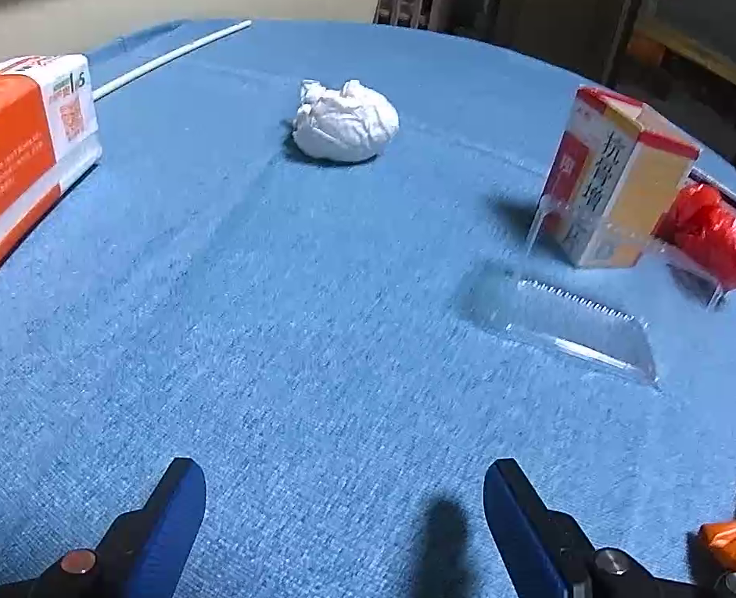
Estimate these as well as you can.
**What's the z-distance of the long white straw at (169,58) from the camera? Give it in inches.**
~16.0 inches.

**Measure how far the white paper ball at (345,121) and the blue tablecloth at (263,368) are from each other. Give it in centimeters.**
~15.0 centimeters.

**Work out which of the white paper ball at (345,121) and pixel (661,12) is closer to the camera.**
The white paper ball at (345,121).

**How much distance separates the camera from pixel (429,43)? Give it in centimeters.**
~56.9 centimeters.

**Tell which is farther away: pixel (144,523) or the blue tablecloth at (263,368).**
The blue tablecloth at (263,368).

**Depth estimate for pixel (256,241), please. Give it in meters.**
~0.206 meters.

